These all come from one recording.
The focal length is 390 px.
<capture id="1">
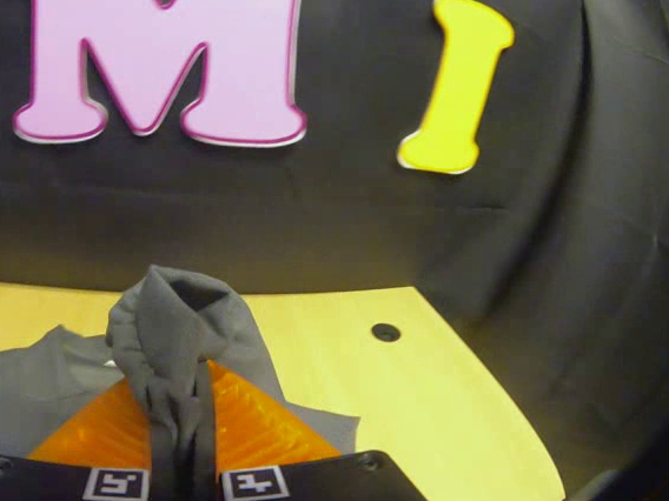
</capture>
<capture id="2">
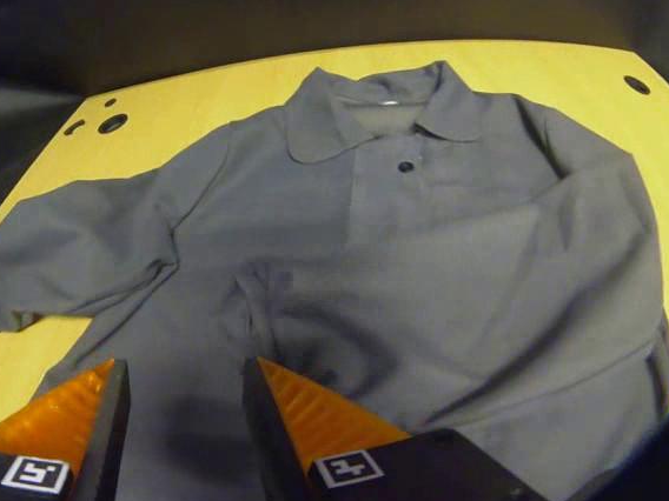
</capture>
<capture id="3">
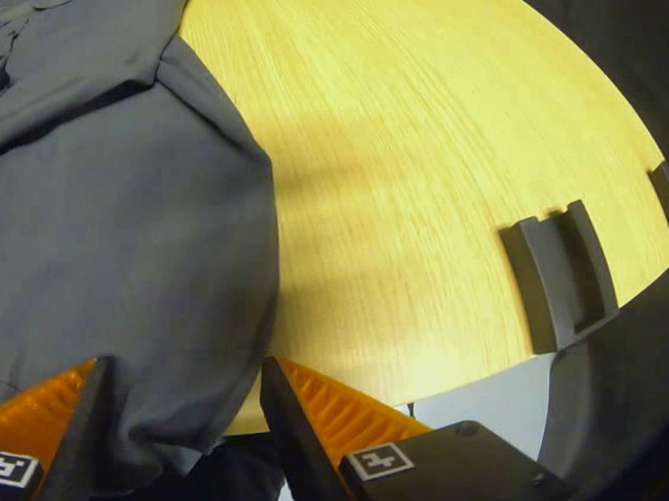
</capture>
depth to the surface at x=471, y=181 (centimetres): 20.2
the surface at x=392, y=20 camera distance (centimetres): 25.6
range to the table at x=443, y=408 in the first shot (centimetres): 48.2
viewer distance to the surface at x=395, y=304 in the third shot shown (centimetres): 17.5
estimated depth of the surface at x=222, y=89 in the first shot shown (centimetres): 37.6
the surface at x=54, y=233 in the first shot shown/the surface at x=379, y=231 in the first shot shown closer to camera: surface at x=54, y=233 in the first shot shown
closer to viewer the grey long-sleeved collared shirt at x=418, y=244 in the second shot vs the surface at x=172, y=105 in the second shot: grey long-sleeved collared shirt at x=418, y=244 in the second shot
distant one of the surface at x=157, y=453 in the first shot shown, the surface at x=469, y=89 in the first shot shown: surface at x=469, y=89 in the first shot shown
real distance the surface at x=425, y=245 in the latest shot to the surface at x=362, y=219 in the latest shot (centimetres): 3.6
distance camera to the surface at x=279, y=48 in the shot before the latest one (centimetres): 49.7
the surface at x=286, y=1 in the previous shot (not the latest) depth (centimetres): 40.5
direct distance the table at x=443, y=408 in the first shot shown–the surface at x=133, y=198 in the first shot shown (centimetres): 54.3
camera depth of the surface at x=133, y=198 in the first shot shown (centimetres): 43.1
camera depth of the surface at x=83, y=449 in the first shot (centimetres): 7.0
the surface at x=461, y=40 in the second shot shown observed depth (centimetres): 49.0
